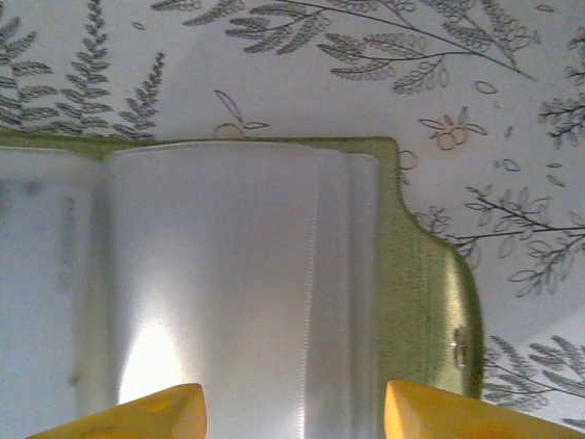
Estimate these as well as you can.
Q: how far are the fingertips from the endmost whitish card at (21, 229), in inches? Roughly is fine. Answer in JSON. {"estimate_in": 3}
